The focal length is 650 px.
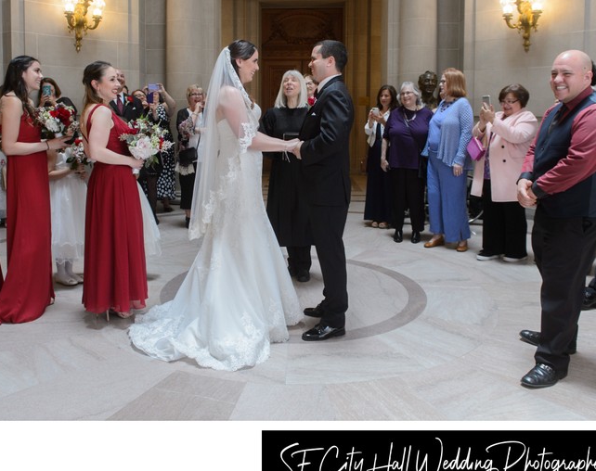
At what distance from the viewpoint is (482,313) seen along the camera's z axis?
4.91m

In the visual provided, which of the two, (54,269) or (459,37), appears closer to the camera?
(54,269)

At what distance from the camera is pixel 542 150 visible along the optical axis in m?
3.64

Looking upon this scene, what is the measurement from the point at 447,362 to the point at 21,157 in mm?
3204

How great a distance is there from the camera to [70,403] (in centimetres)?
327

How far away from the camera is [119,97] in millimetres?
7992

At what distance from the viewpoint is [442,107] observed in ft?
23.3

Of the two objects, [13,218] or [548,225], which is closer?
[548,225]

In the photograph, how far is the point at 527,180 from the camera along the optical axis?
146 inches

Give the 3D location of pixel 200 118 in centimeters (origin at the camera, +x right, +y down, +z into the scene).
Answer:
(-126, -151, 829)

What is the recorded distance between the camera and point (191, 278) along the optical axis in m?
4.32

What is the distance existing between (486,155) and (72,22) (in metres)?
5.72

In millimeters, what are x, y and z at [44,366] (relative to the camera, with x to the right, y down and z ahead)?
(-1479, 766, 3750)

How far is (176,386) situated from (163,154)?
5.90 metres

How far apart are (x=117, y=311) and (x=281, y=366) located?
1.39 metres

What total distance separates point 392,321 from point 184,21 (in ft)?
22.9

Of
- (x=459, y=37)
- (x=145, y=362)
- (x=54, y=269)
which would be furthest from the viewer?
(x=459, y=37)

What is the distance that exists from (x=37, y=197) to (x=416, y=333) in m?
2.83

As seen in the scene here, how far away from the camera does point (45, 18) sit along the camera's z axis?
8543 millimetres

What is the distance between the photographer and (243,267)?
13.4ft

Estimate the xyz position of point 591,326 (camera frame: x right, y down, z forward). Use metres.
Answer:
(2.04, 0.63, 4.63)

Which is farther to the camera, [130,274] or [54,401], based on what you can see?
[130,274]

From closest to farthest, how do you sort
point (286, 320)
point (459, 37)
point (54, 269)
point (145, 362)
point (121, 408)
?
point (121, 408) < point (145, 362) < point (286, 320) < point (54, 269) < point (459, 37)
